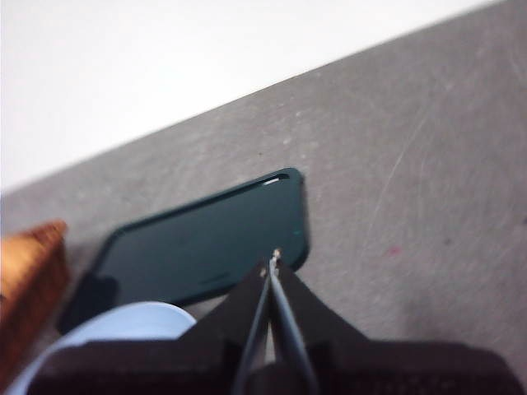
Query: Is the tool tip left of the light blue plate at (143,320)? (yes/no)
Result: No.
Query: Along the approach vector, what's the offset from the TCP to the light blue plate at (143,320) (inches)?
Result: 5.6 in.
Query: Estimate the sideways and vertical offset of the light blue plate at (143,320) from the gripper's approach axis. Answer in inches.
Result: Left: 4.1 in, down: 5.2 in.
